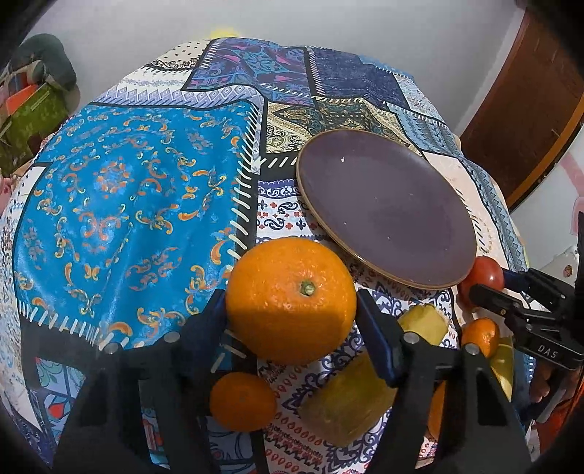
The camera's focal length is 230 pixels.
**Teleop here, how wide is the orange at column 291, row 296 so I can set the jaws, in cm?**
The estimated width of the orange at column 291, row 296 is 6.0 cm.

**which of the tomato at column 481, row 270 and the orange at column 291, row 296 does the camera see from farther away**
As for the tomato at column 481, row 270 and the orange at column 291, row 296, the farther away is the tomato.

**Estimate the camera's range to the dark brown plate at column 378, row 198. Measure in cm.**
The range from the camera to the dark brown plate at column 378, row 198 is 19.6 cm.

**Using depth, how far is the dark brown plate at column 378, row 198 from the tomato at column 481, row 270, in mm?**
In the real scene, the dark brown plate at column 378, row 198 and the tomato at column 481, row 270 are separated by 120 mm, point to point.

